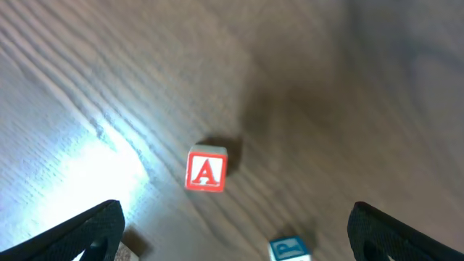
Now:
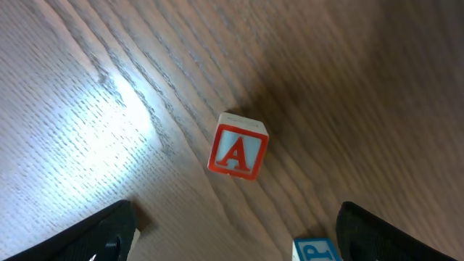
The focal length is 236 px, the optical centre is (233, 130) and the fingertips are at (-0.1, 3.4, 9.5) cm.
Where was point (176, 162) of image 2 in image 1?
[163, 190]
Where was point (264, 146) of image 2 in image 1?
[225, 163]
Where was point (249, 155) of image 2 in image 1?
[215, 172]
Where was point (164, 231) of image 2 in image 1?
[159, 253]
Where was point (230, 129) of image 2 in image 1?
[199, 155]
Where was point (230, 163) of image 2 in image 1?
[202, 180]
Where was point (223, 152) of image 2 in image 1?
[196, 173]
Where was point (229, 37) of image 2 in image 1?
[191, 90]
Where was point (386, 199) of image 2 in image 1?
[333, 194]
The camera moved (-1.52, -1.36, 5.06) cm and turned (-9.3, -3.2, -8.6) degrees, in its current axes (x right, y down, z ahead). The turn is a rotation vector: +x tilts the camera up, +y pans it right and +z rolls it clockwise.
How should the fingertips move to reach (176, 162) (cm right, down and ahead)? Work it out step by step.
In image 1: (163, 190)
Lens distortion: small
Without the rotation = (163, 190) rotated by (9.3, 3.2, 8.6) degrees = (174, 140)
Parallax in y = 140 - 162 = -22 px
Pixels from centre = 140 - 130 = 10 px
Depth = (focal length * move down - pixels from centre * move ahead) / parallax = (236 * (-1.36) - 10 * 5.06) / (-22) = (-320.96 - 50.6) / (-22) = -371.56 / (-22) = 16.9 cm
Right of the camera = (x - centre x) * depth / focal length = (176 - 233) * 16.9 / 236 = -4.1 cm
Down from the camera = (y - centre y) * depth / focal length = (162 - 130) * 16.9 / 236 = 2.3 cm
From the fingertips = (right, down, depth) - fingertips = (-4.1, 2.3, 16.9) - (-0.1, 3.4, 9.5) = (-4.0, -1.1, 7.4) cm
Between the fingers? no
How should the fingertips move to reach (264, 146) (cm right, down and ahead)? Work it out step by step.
In image 1: (225, 163)
Lens distortion: small
Without the rotation = (225, 163) rotated by (9.3, 3.2, 8.6) degrees = (236, 124)
Parallax in x = 236 - 264 = -28 px
Pixels from centre = 236 - 233 = 3 px
Depth = (focal length * move right - pixels from centre * move ahead) / parallax = (236 * (-1.52) - 3 * 5.06) / (-28) = (-358.72 - 15.18) / (-28) = -373.9 / (-28) = 13.4 cm
Right of the camera = (x - centre x) * depth / focal length = (264 - 233) * 13.4 / 236 = 1.8 cm
Down from the camera = (y - centre y) * depth / focal length = (146 - 130) * 13.4 / 236 = 0.9 cm
From the fingertips = (right, down, depth) - fingertips = (1.8, 0.9, 13.4) - (-0.1, 3.4, 9.5) = (1.9, -2.5, 3.9) cm
Between the fingers? no
